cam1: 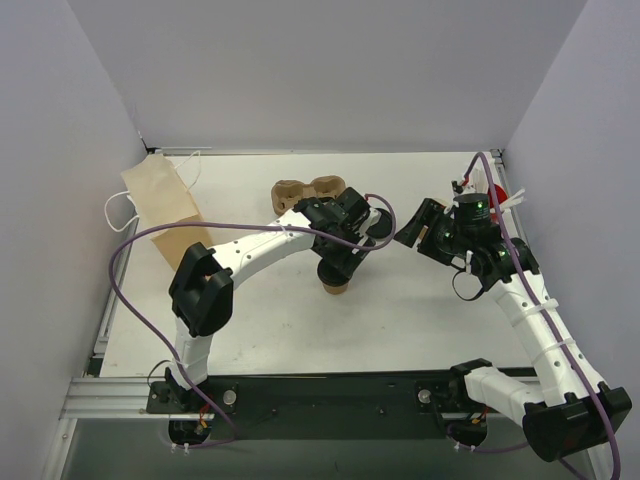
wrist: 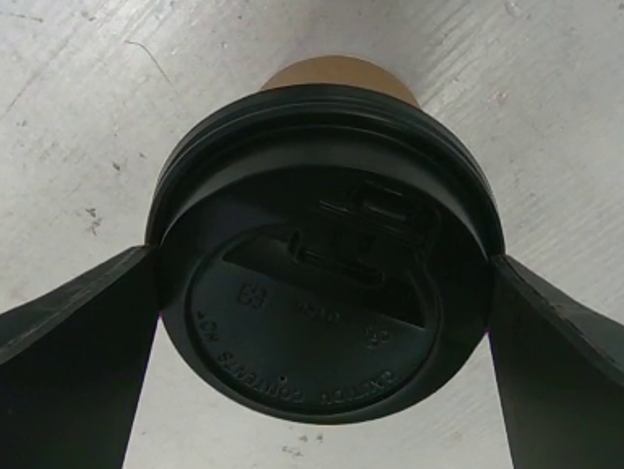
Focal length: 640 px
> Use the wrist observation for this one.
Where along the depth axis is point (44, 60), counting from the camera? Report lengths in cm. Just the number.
22.4
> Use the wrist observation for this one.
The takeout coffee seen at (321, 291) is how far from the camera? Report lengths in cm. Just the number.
14.5
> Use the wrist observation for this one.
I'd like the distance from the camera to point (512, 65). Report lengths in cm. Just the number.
22.0
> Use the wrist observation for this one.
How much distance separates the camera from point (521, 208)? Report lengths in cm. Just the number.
25.0
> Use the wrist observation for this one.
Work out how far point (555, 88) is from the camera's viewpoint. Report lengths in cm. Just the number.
22.3
